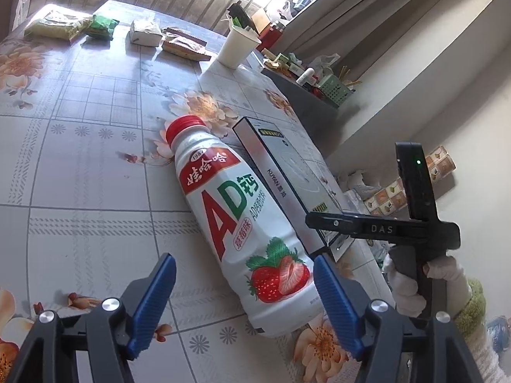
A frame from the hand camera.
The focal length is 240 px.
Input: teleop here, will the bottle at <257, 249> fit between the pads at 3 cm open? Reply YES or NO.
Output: NO.
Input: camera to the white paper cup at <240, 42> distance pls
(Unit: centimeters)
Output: Around 41.6 cm.
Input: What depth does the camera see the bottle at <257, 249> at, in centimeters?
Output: Around 15.4 cm.
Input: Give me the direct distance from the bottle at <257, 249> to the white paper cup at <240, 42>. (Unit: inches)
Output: Around 17.4 in.
